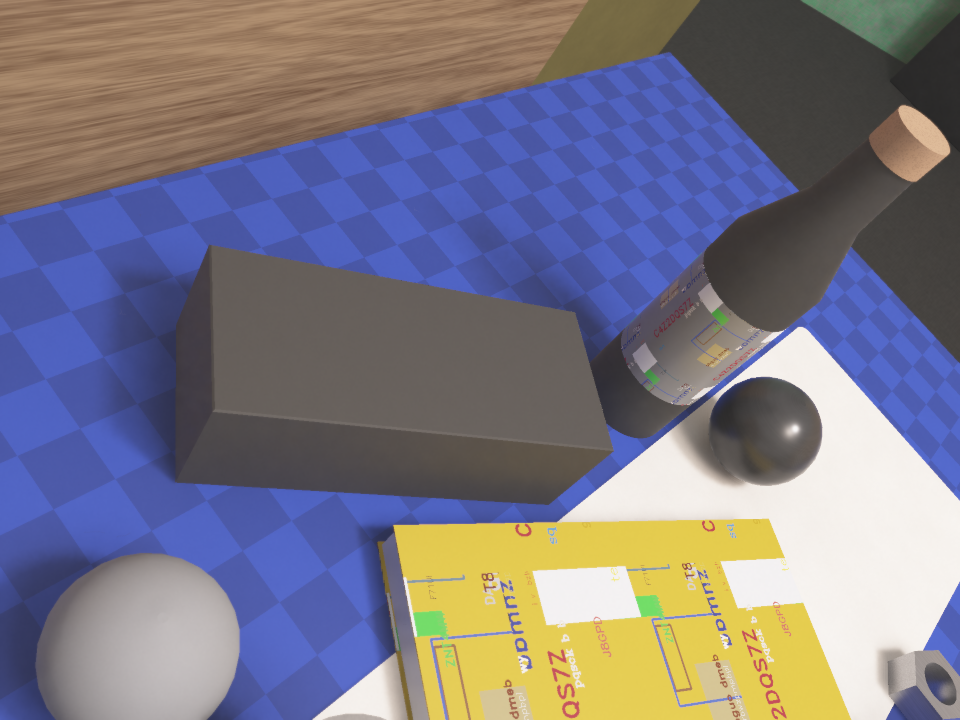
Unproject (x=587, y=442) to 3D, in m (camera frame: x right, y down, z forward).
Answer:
(0.052, 0.040, 0.439)

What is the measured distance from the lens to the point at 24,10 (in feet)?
1.566

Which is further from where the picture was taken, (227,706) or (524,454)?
(524,454)

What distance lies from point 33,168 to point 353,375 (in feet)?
1.059

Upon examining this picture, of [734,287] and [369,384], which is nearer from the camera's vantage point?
[369,384]

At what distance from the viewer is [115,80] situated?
0.565 m

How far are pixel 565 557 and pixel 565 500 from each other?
0.053 m

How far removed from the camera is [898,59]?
3172 millimetres

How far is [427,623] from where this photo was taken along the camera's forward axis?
0.393 meters

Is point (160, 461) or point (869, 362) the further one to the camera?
point (869, 362)

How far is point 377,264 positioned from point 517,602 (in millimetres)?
213

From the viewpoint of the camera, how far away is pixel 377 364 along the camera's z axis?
1.323ft

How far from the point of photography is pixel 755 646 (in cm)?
47.6

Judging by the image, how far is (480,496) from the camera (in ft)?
1.521

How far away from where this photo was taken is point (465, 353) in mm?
433

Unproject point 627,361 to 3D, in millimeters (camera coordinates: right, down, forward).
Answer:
(84, 1, 522)

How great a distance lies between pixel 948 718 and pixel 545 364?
31.2 cm
